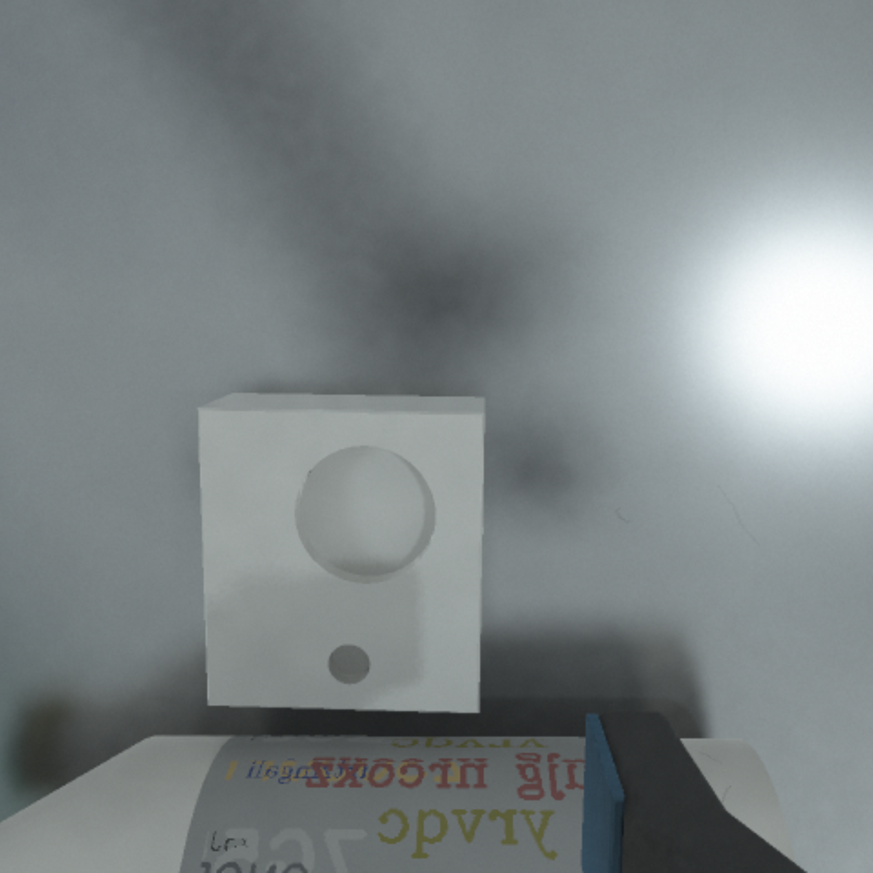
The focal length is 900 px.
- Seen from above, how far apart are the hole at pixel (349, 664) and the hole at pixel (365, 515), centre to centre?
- 0.03 metres
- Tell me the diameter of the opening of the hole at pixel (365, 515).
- 0.03 metres
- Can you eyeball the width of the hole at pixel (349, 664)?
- 0.01 metres
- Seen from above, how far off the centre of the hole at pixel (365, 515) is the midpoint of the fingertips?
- 0.02 metres
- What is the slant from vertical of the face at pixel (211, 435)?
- 90 degrees
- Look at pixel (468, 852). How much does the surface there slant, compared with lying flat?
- 52 degrees
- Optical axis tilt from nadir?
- 10 degrees
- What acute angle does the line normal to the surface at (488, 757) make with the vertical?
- 89 degrees
